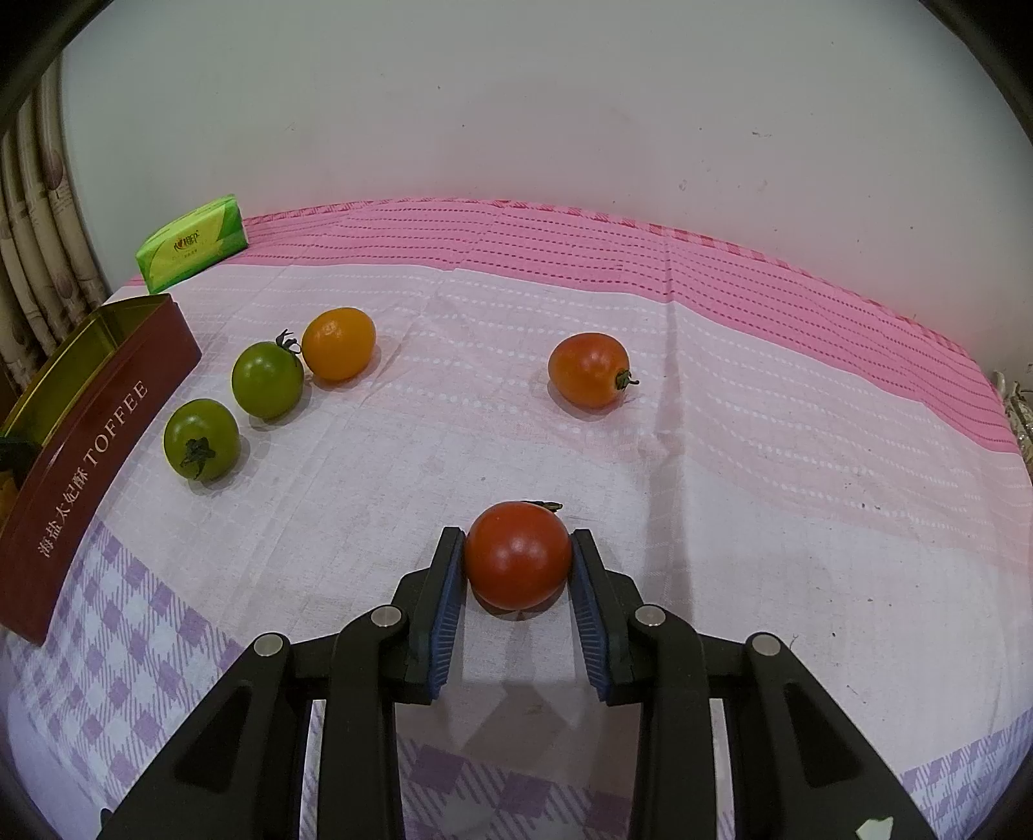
**Let's figure out how wide the red tomato is. In m, please. Roughly is fine.**
0.03

**how far away is the red tomato from the camera in this shot
In m, please. Roughly is fine.**
0.10

